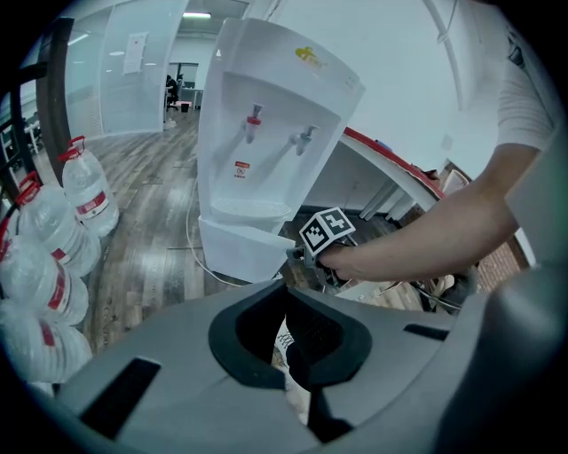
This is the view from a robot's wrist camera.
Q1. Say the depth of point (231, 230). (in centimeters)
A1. 38.3 centimetres

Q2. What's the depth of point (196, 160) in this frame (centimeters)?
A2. 121.9 centimetres

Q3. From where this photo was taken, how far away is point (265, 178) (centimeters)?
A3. 34.0 centimetres

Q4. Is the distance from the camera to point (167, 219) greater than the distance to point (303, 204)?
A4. No

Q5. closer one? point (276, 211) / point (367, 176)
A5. Point (276, 211)

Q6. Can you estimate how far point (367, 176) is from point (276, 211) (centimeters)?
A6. 115.8 centimetres

